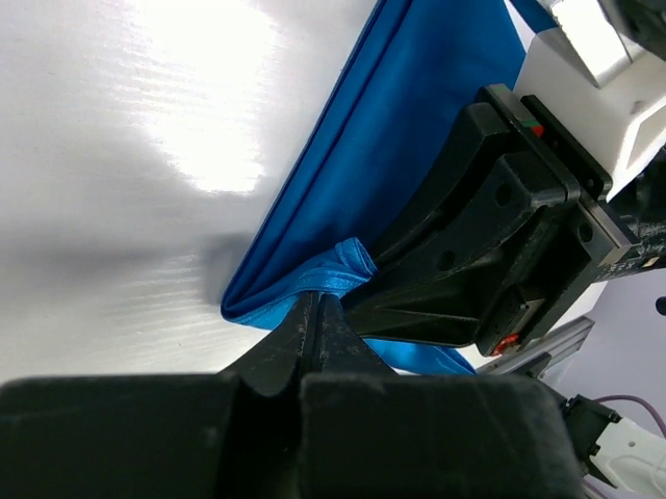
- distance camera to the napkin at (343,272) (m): 0.168
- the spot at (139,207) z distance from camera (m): 0.135
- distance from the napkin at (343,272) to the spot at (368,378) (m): 0.134
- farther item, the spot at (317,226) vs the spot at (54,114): spot at (317,226)
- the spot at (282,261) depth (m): 0.179
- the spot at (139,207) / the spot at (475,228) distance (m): 0.115
